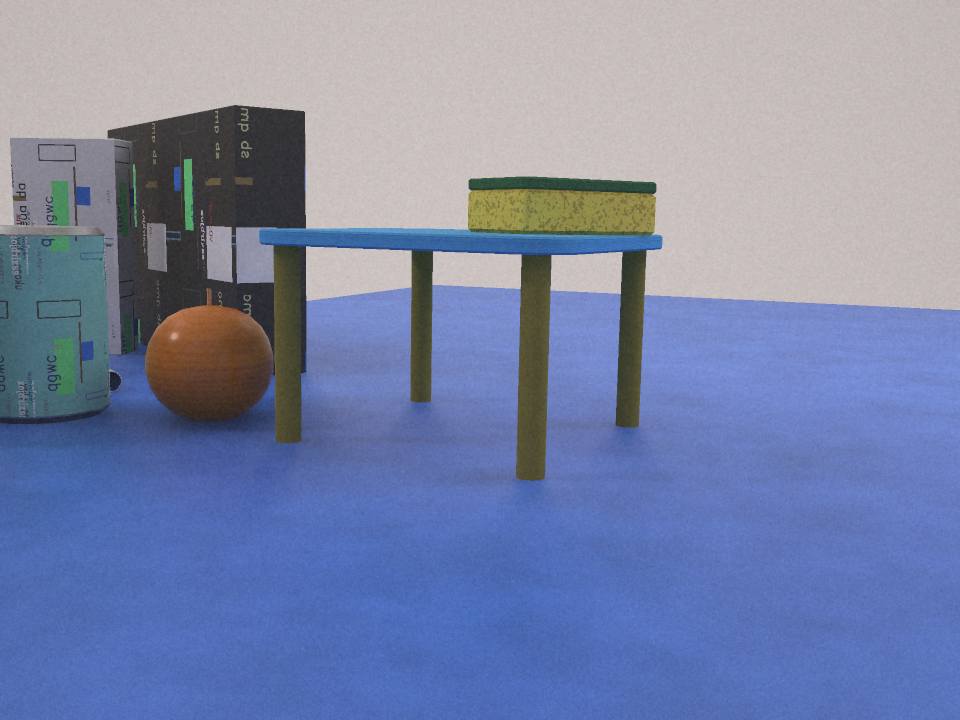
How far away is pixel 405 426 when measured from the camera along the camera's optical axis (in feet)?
1.857

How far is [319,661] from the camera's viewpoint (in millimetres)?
266

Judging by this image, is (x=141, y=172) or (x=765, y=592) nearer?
(x=765, y=592)

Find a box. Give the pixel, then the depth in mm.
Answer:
(215, 211), 731 mm

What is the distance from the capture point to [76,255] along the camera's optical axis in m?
0.551

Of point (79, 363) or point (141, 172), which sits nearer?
point (79, 363)

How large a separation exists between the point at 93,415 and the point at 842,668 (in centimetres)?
45.1

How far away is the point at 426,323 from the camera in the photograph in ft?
2.077

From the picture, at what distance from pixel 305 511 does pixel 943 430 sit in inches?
15.46

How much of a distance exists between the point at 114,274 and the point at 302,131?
0.708ft

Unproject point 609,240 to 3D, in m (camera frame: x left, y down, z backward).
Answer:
(-0.063, -0.058, -0.478)

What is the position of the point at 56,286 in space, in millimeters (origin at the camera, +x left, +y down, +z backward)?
(235, -41, -545)

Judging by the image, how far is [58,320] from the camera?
21.56 inches

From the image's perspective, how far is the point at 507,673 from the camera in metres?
0.262

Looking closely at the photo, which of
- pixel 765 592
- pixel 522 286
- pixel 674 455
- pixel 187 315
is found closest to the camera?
pixel 765 592

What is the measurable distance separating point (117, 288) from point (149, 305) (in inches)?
2.19

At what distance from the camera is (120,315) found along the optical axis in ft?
2.682

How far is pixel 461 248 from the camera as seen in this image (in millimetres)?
444
